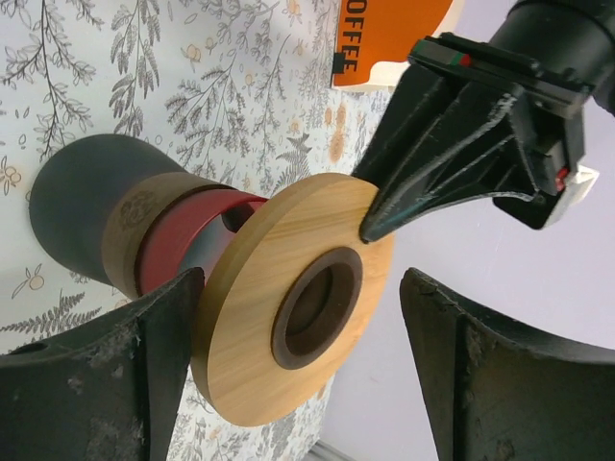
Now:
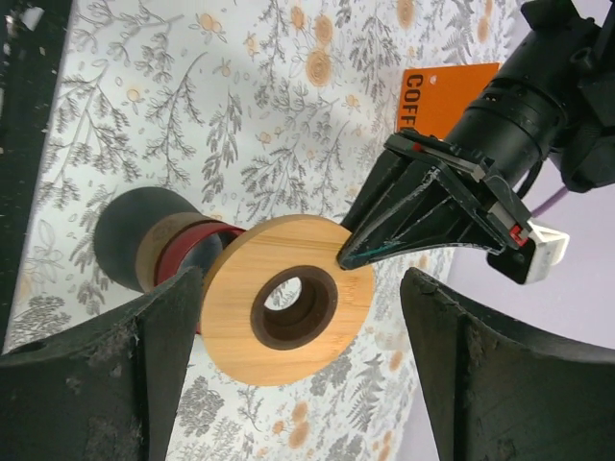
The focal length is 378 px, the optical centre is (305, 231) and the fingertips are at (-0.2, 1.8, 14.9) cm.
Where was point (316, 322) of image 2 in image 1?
[339, 314]
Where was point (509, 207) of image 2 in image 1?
[571, 147]
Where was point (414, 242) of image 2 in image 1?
[446, 195]
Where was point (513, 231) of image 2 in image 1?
[559, 175]
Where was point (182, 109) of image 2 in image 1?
out of view
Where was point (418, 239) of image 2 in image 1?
[450, 190]
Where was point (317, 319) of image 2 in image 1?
[340, 310]
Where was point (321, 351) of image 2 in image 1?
[343, 344]
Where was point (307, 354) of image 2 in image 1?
[329, 356]
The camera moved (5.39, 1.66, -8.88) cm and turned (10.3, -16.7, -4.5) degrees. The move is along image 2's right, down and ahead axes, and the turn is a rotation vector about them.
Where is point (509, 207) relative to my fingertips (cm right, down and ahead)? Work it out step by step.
Match in image 1: (571, 147)
Lens distortion: small
With the camera's turn undone = (571, 147) rotated by (-10.3, 16.7, 4.5) degrees = (781, 234)
Disparity in x = 781 − 509 = 272 px
Pixels from centre = 781 − 305 = 476 px
Depth = (focal length × move right − pixels from centre × move ahead) ÷ disparity = (378 × 5.39 − 476 × (-8.88)) ÷ 272 = (2037.42 − (-4226.88)) ÷ 272 = 6264.3 ÷ 272 = 23.0 cm
Right of the camera = (x − centre x) × depth ÷ focal length = (509 − 305) × 23.0 ÷ 378 = 12.4 cm
Down from the camera = (y − centre y) × depth ÷ focal length = (207 − 231) × 23.0 ÷ 378 = -1.5 cm
Offset = (right, down, depth) − fingertips = (12.4, -1.5, 23.0) − (-0.2, 1.8, 14.9) = (12.6, -3.3, 8.1) cm
Between the fingers? no
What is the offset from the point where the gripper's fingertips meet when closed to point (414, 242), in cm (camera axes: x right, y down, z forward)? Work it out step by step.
Match in image 1: (446, 195)
Lens distortion: small
With the camera's turn undone = (446, 195) rotated by (-10.3, 16.7, 4.5) degrees = (592, 281)
Disparity in x = 592 − 414 = 178 px
Pixels from centre = 592 − 305 = 287 px
Depth = (focal length × move right − pixels from centre × move ahead) ÷ disparity = (378 × 5.39 − 287 × (-8.88)) ÷ 178 = (2037.42 − (-2548.56)) ÷ 178 = 4585.98 ÷ 178 = 25.8 cm
Right of the camera = (x − centre x) × depth ÷ focal length = (414 − 305) × 25.8 ÷ 378 = 7.4 cm
Down from the camera = (y − centre y) × depth ÷ focal length = (242 − 231) × 25.8 ÷ 378 = 0.8 cm
Offset = (right, down, depth) − fingertips = (7.4, 0.8, 25.8) − (-0.2, 1.8, 14.9) = (7.6, -1.0, 10.9) cm
Between the fingers? no
